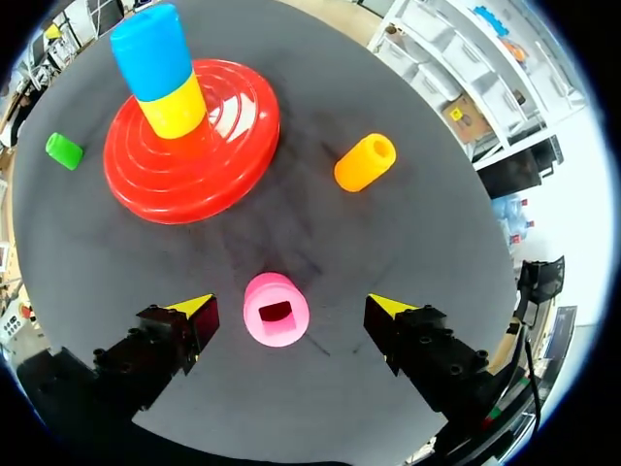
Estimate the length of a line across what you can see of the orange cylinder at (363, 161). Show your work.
Real size ~ 2.8 cm
Endpoints: (352, 147), (377, 178)
Size in pixels = sqrt((377 - 352)**2 + (178 - 147)**2) = 40 px
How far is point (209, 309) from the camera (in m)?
0.092
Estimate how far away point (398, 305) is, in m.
0.086
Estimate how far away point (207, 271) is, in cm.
14.2
